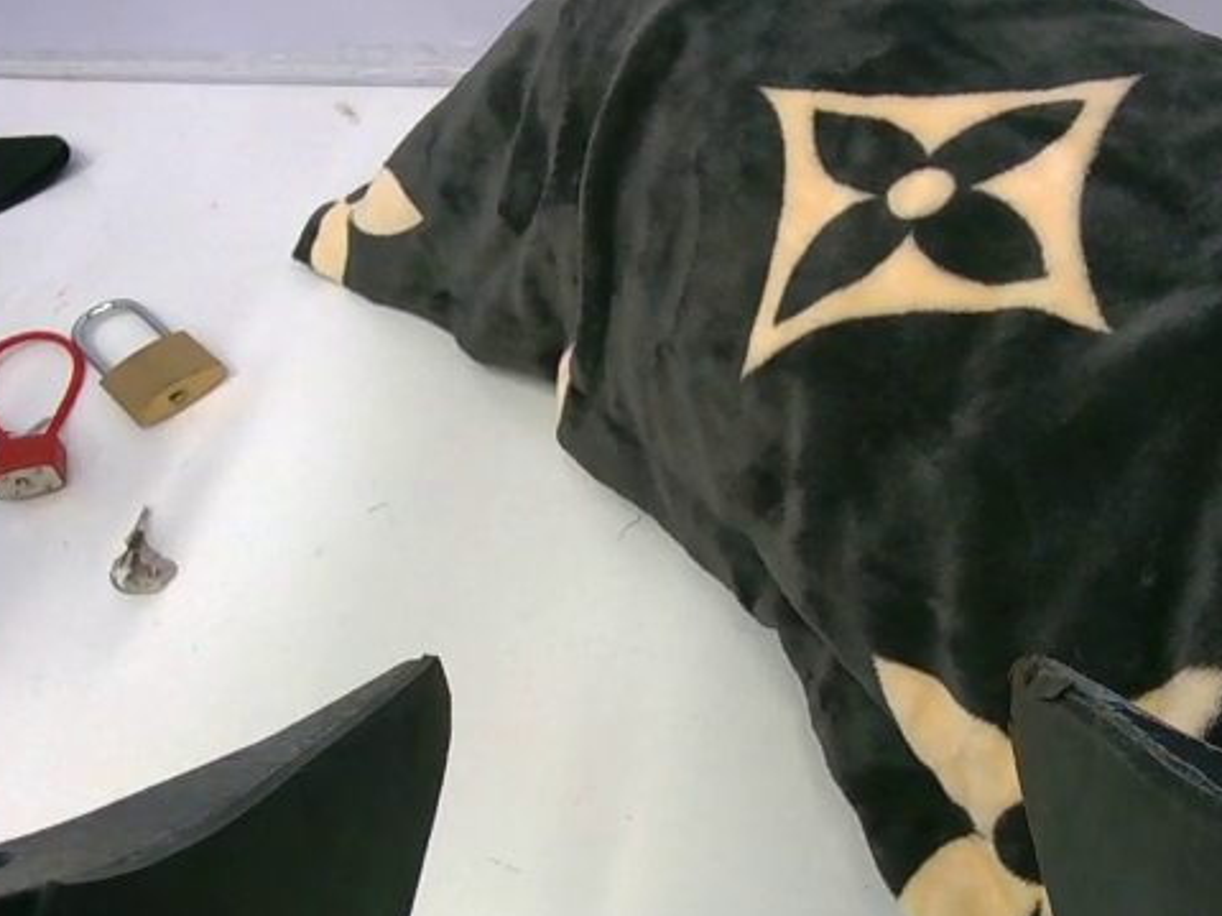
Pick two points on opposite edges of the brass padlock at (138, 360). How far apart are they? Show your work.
Actual size ≈ 4.8 cm
Endpoints: (107, 392), (166, 333)
Apparent size = √((166 − 107)² + (392 − 333)²) = 83 px
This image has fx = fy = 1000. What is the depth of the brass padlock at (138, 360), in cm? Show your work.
Distance = focal length × actual size ÷ apparent size = 1000 × 4.8 ÷ 83 = 57.8 cm
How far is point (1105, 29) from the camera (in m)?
0.355
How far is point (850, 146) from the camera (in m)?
0.346
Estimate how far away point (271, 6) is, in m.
0.719
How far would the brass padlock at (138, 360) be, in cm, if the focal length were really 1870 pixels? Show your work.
Distance = focal length × actual size ÷ apparent size = 1870 × 4.8 ÷ 83 = 108.1 cm
